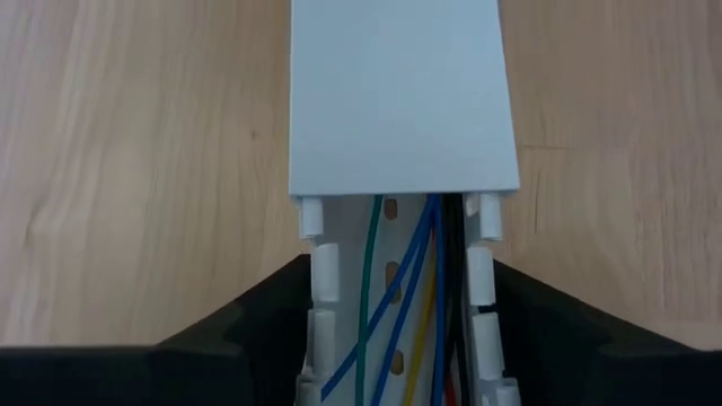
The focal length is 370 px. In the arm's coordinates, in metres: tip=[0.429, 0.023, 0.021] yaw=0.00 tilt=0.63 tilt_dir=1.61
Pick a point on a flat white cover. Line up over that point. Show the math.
Flat white cover: at (402, 102)
Going straight down, the gripper lands at: (396, 272)
Error right in the picture ≈ 0.000 m
Error up in the picture ≈ 0.032 m
Picture right, in the arm's axes = (cos(yaw), sin(yaw)) = (cos(0.00), sin(0.00)) = (1.000, 0.000)
Picture up, in the arm's axes = (-sin(yaw), cos(yaw)) = (0.000, 1.000)
Move = error right * picture right + error up * picture up = 0.000 * (1.000, 0.000) + 0.032 * (0.000, 1.000) = (0.000, 0.032) m
New position = tip + move = (0.429, 0.023) + (0.000, 0.032) = (0.429, 0.055) m
Length of the move = sqrt(0.000^2 + 0.032^2) = 0.032 m
Lined up to begin with (within 0.02 m)? 0.032 >= 0.02, so no
